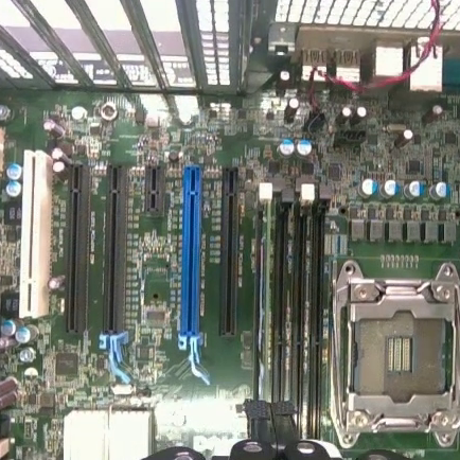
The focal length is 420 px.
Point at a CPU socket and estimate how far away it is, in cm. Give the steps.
Pixel: (400, 366)
Opposite edges: (403, 280), (403, 430)
Size in pixels = 430 − 280 = 150 px
True size ≈ 8.3 cm
Distance = focal length × true size ÷ size in pixels = 420 × 8.3 ÷ 150 = 23.2 cm
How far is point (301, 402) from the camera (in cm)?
23.0
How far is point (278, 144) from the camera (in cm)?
23.4
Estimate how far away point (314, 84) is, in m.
0.225
